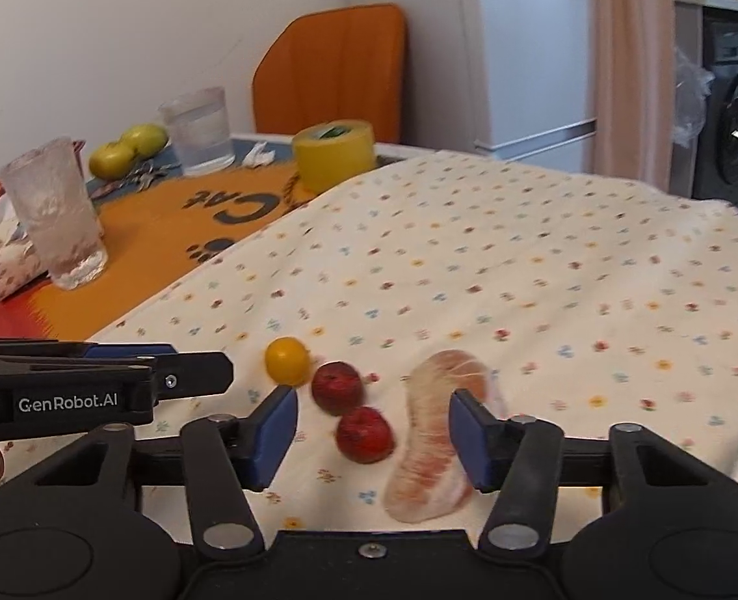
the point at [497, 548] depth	0.055 metres
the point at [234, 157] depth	0.594 metres
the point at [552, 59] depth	0.852 metres
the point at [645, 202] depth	0.342 metres
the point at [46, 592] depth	0.040 metres
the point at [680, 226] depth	0.302 metres
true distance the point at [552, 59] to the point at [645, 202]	0.671 metres
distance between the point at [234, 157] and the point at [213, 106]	0.079 metres
